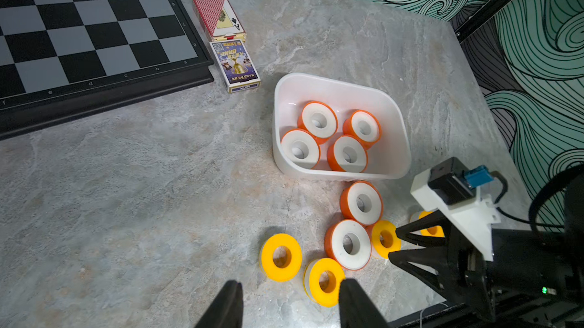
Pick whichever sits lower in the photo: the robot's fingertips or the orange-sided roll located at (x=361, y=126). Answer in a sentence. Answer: In the photo, the robot's fingertips appear lower than the orange-sided roll located at (x=361, y=126).
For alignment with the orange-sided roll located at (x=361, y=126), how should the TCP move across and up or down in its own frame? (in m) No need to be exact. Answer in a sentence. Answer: In the gripper frame, pointing the fingers straight at the orange-sided roll located at (x=361, y=126) calls for a shift of 0.14 m right and 0.04 m down.
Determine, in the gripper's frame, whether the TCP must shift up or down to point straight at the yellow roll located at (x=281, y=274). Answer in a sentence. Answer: In the tool frame, the vertical direction toward the yellow roll located at (x=281, y=274) is down.
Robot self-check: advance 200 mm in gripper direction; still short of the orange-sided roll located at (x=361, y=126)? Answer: Yes
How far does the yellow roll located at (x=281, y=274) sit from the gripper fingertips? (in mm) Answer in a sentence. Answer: Right now, the yellow roll located at (x=281, y=274) is 224 mm from the gripper tips.
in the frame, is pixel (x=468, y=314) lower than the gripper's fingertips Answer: Yes.
